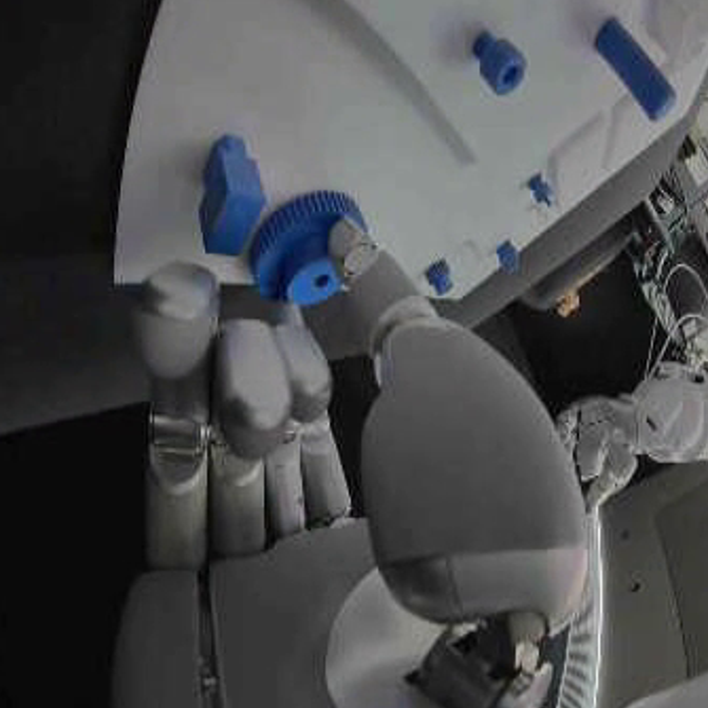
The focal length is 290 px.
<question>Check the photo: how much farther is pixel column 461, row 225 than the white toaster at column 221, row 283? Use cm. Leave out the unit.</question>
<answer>not in this picture</answer>
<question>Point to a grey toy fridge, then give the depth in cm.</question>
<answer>no grey toy fridge in this image</answer>
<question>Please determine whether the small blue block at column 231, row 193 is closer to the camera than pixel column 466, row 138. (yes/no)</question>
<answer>yes</answer>
